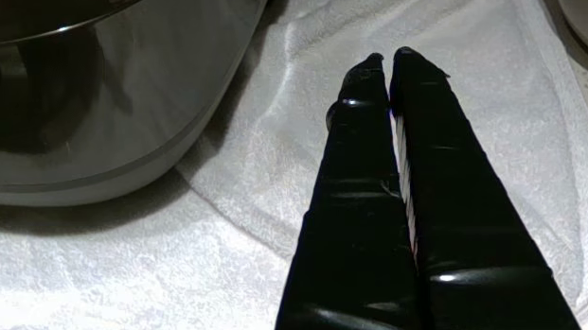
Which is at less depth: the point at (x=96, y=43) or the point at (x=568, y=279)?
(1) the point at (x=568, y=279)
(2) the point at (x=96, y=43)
2
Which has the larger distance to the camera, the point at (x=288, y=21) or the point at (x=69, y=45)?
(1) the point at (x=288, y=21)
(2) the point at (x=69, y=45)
1
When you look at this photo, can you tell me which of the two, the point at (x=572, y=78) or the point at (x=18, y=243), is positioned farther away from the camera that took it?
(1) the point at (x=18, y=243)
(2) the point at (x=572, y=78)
2
